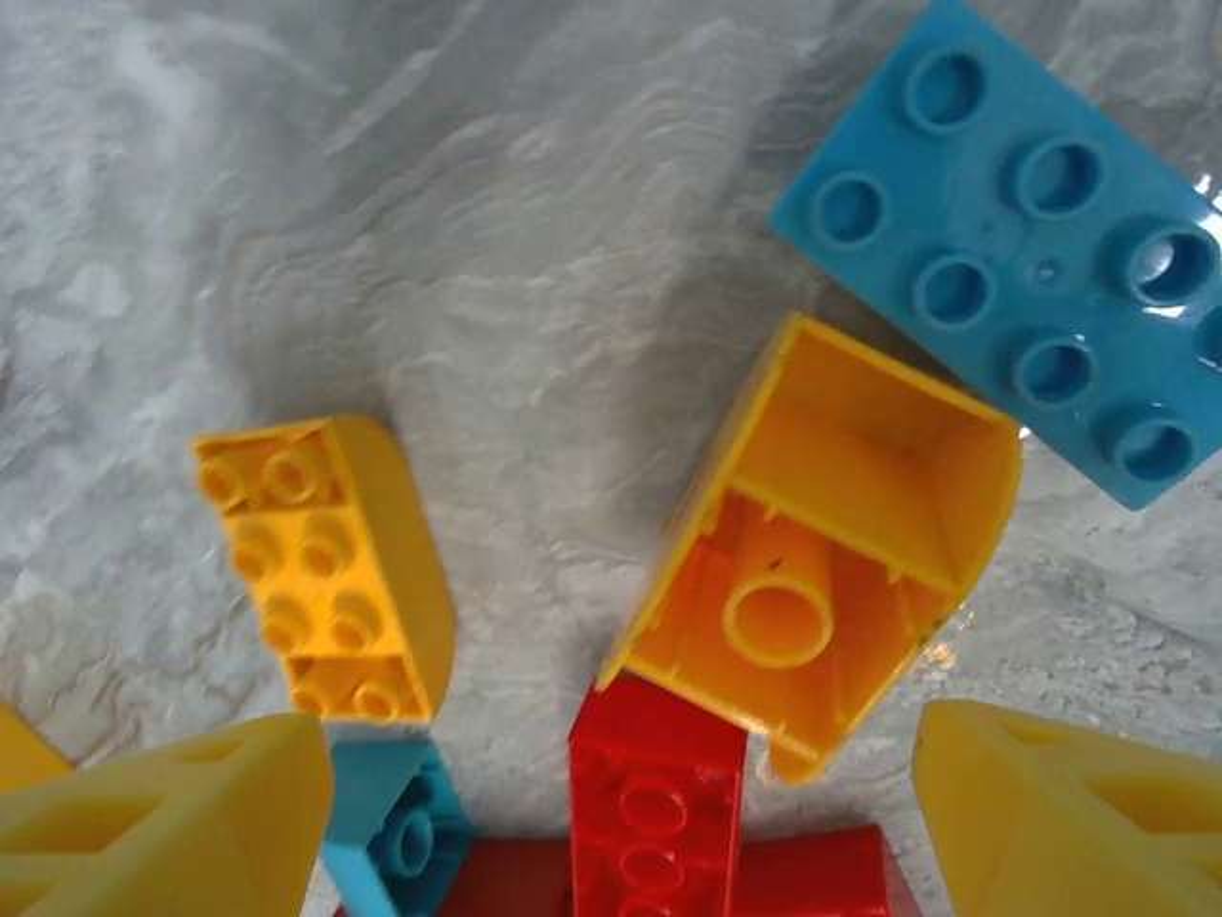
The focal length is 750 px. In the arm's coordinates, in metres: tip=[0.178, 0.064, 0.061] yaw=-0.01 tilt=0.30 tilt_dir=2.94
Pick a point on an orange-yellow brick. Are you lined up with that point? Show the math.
Orange-yellow brick: pixel (333, 553)
Spot straight below the gripper: (639, 697)
Gap right in the image ~ -0.061 m
Gap up in the image ~ 0.004 m
Image right, in the arm's axes = (cos(yaw), sin(yaw)) = (cos(-0.01), sin(-0.01)) = (1.000, -0.010)
Image up, in the arm's axes = (-sin(yaw), cos(yaw)) = (0.010, 1.000)
Move = gap right * image right + gap up * image up = -0.061 * (1.000, -0.010) + 0.004 * (0.010, 1.000) = (-0.061, 0.005) m
Goal = tip + move = (0.178, 0.064) + (-0.061, 0.005) = (0.117, 0.069) m
Length of the move = sqrt((-0.061)**2 + 0.005**2) = 0.061 m
Lined up (within 0.02 m)? 0.061 >= 0.02, so no
